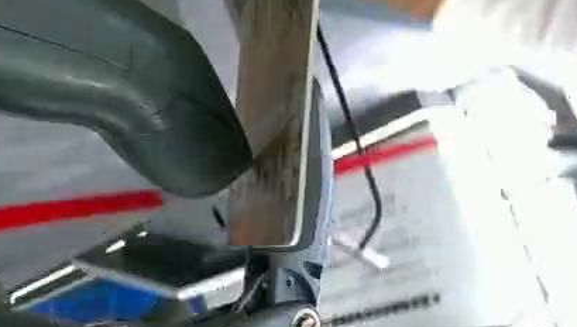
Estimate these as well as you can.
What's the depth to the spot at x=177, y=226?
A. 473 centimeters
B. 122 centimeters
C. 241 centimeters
B
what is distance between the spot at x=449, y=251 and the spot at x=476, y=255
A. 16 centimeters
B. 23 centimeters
B
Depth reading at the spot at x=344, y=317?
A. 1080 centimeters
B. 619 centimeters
B
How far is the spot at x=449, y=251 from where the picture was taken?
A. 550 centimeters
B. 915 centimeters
A
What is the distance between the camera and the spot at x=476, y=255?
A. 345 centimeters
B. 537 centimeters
B
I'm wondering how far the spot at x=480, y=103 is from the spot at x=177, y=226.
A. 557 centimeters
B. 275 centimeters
A
